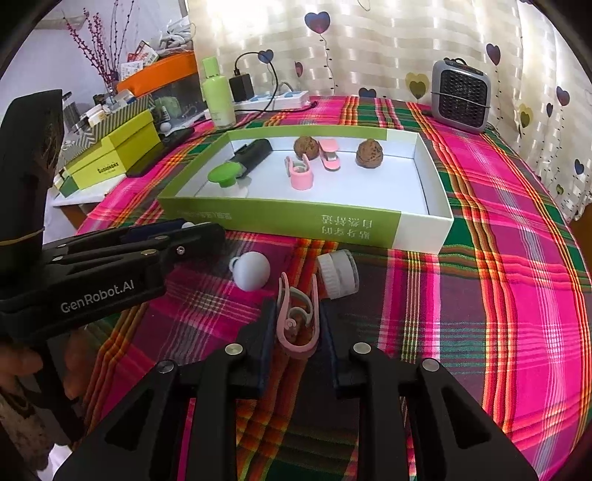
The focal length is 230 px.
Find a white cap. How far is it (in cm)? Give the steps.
Location: (337, 268)
Endpoints: (333, 252), (346, 295)
Size in the image = √((346 - 333)² + (295 - 252)²) = 45 px
Physical size ≈ 2.5 cm
Distance from the camera = focal length · physical size / size in the image = 230 · 2.5 / 45 = 12.8 cm
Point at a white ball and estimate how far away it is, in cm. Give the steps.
Location: (249, 269)
Endpoints: (244, 253), (258, 289)
Size in the image = √((258 - 244)² + (289 - 253)²) = 39 px
Physical size ≈ 2.4 cm
Distance from the camera = focal length · physical size / size in the image = 230 · 2.4 / 39 = 14.2 cm
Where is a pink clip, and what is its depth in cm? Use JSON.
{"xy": [299, 169], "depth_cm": 20.8}
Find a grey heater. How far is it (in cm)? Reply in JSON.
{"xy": [455, 111], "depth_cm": 27.6}
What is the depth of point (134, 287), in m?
0.071
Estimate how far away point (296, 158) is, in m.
0.252
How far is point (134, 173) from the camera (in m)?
0.326
